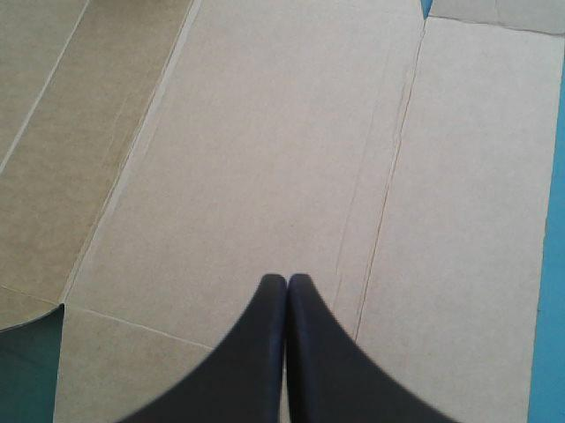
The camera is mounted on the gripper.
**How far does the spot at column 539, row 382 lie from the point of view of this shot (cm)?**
24.4

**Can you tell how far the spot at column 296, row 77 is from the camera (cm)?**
33.0

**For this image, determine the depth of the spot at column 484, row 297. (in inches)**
10.3

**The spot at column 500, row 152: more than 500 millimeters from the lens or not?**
nope

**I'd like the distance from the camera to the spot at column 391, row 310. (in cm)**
26.5

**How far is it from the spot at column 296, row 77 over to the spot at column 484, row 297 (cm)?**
19.7

